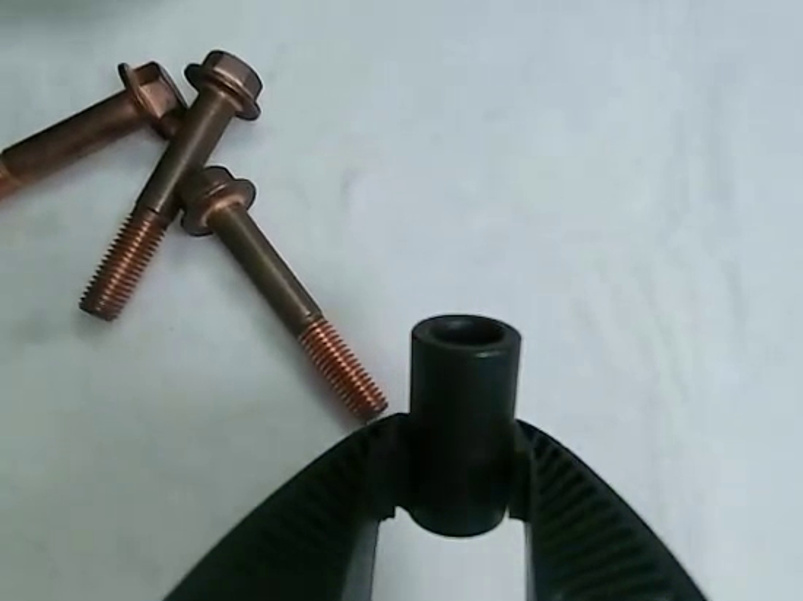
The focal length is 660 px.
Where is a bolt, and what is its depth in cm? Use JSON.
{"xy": [228, 86], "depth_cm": 16.9}
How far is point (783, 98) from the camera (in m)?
0.200
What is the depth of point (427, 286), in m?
0.178
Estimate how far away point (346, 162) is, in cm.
18.4
